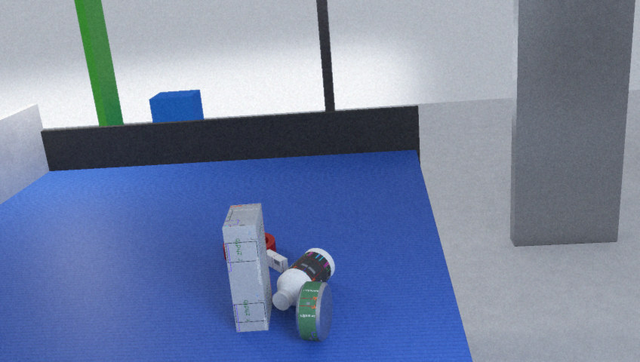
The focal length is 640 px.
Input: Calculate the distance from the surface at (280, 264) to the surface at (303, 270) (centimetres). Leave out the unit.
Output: 12.7
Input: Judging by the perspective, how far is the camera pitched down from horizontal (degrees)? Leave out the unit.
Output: 19
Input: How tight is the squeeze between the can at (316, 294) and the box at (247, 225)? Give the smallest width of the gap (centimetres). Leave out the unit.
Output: 6.1
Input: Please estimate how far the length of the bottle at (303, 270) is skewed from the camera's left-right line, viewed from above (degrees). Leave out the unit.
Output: 64
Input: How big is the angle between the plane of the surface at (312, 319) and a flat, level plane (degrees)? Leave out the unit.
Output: 75
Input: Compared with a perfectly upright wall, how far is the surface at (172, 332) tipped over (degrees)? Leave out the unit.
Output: 90
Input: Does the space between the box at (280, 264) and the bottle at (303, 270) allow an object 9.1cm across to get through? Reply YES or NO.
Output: NO
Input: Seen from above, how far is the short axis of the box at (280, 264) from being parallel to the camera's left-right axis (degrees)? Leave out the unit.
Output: 36
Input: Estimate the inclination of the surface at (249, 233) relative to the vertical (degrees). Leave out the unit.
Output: 0
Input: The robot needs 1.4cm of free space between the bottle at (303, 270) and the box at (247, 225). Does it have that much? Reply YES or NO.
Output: NO
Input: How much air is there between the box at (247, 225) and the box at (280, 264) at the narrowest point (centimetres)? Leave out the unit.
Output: 9.9
